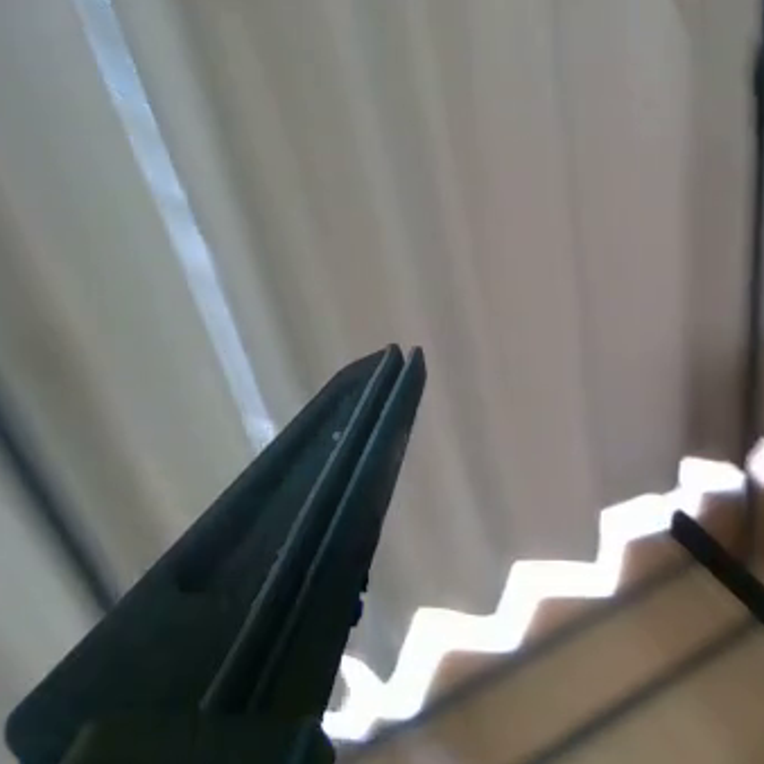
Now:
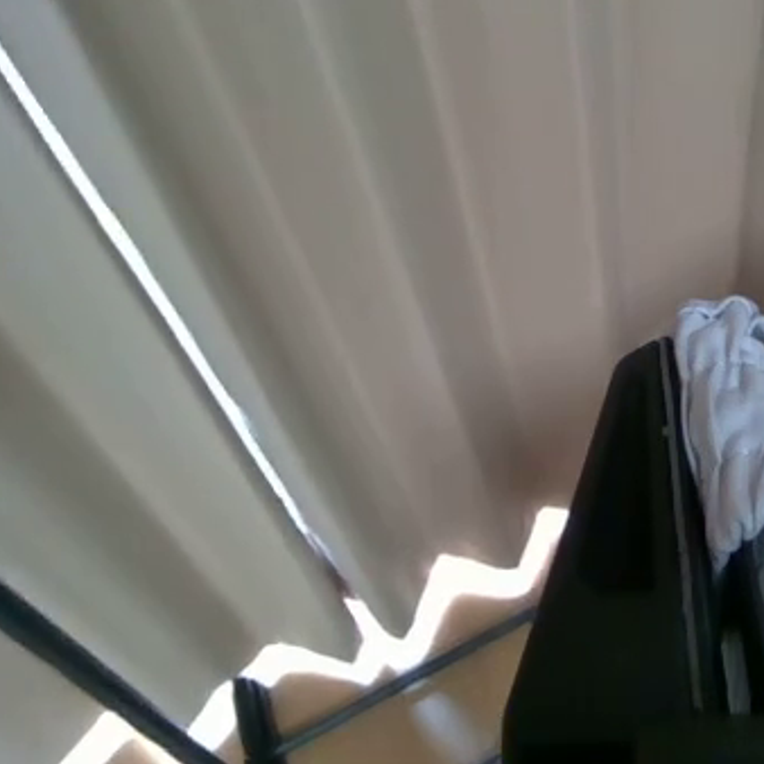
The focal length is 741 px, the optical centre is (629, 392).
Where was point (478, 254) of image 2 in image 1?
[472, 300]
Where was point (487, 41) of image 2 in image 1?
[483, 122]
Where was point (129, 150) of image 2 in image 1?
[214, 182]
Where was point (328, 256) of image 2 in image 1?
[350, 294]
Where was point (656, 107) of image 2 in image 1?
[615, 184]
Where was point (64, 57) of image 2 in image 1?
[179, 109]
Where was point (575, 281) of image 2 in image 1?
[554, 325]
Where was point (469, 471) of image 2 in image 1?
[461, 507]
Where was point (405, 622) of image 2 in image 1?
[390, 672]
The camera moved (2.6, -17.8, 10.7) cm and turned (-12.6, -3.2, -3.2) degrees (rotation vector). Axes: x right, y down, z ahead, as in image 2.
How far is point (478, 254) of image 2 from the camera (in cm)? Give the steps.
Match in image 1: (472, 300)
Lens distortion: small
With the camera's turn undone = (472, 300) rotated by (12.6, 3.2, 3.2) degrees = (518, 121)
Disparity in y = 121 - 254 = -133 px
Pixels from centre = 121 - 392 = -271 px
Depth = (focal length * move down - pixels from centre * move ahead) / disparity = (741 * (-17.8) - (-271) * 10.7) / (-133) = (-13189.8 - (-2899.7)) / (-133) = -10290.1 / (-133) = 77.4 cm
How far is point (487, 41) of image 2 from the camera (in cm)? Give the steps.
Match in image 1: (483, 122)
Lens distortion: small
With the camera's turn undone = (483, 122) rotated by (12.6, 3.2, 3.2) degrees = (533, -86)
Disparity in y = -86 - 41 = -127 px
Pixels from centre = -86 - 392 = -478 px
Depth = (focal length * move down - pixels from centre * move ahead) / disparity = (741 * (-17.8) - (-478) * 10.7) / (-127) = (-13189.8 - (-5114.6)) / (-127) = -8075.2 / (-127) = 63.6 cm
